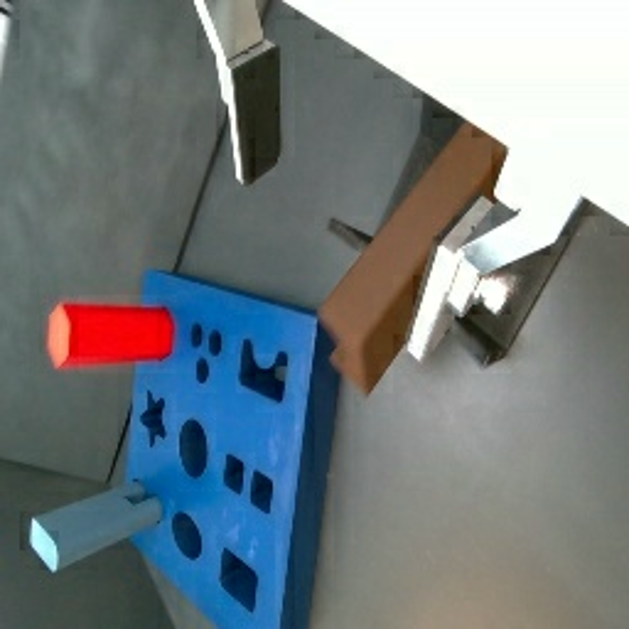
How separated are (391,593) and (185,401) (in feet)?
0.750

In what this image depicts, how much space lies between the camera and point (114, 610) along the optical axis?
1.475ft

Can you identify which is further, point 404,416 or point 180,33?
point 180,33

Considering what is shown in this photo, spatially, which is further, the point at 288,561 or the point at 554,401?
the point at 288,561

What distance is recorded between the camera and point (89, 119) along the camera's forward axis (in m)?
0.398

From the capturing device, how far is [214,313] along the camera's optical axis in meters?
0.360

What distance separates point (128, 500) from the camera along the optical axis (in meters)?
0.401

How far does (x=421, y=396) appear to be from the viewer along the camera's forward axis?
0.986ft

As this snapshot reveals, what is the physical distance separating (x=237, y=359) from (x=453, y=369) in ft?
0.592

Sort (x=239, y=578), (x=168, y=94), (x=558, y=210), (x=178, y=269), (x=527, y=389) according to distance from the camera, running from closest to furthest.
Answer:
(x=558, y=210), (x=527, y=389), (x=239, y=578), (x=168, y=94), (x=178, y=269)

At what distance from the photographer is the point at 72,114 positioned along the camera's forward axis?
394 mm

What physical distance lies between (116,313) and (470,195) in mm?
302

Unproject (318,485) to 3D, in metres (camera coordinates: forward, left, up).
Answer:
(0.335, -0.010, -0.110)

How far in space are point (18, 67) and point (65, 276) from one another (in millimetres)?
164

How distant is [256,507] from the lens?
32.8 cm

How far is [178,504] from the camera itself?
1.268 feet

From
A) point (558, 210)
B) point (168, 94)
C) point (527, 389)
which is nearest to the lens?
point (558, 210)

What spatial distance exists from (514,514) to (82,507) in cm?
37.9

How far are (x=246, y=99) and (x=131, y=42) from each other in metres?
0.345

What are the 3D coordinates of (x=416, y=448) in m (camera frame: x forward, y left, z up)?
(0.302, -0.086, -0.077)

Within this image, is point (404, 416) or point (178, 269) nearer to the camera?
point (404, 416)

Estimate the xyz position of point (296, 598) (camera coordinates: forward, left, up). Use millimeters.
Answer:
(329, 10, -182)

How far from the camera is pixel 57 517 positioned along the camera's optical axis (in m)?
0.350
